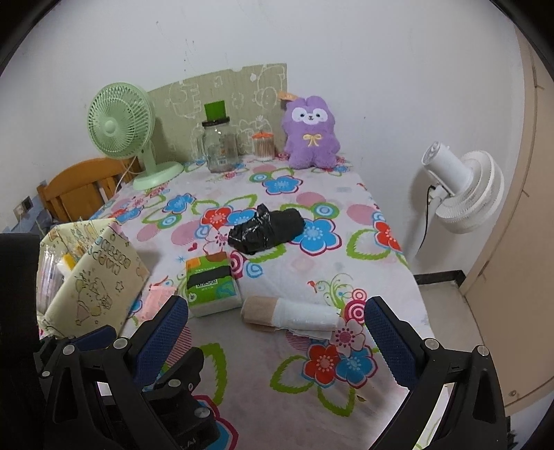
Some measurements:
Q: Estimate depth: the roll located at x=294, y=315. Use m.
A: 0.190 metres
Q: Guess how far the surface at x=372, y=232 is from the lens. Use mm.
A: 297 millimetres
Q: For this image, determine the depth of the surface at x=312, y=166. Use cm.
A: 51.3 centimetres
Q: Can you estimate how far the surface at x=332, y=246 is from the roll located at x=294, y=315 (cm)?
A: 12.4 centimetres
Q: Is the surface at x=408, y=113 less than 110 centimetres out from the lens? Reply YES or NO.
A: YES
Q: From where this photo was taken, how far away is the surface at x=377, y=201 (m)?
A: 0.705 metres
